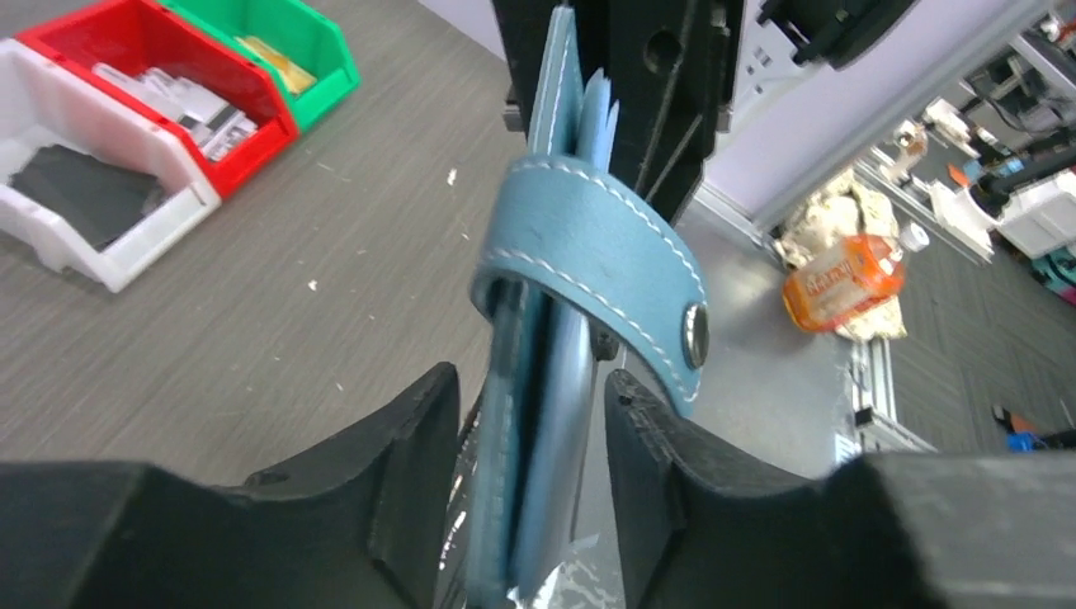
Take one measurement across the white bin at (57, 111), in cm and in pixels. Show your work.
Physical span ≈ 13.0 cm
Edges: (33, 246), (121, 104)
Span in the image = √((121 − 33)² + (246 − 104)²) = 167 px
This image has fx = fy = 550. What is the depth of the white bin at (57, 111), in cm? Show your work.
Depth = focal length × physical span / span in the image = 550 × 13.0 / 167 = 42.8 cm
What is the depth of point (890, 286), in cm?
74.1
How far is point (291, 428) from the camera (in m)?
0.453
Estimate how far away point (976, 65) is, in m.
0.671
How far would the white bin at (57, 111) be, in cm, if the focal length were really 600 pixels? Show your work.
Depth = focal length × physical span / span in the image = 600 × 13.0 / 167 = 46.7 cm
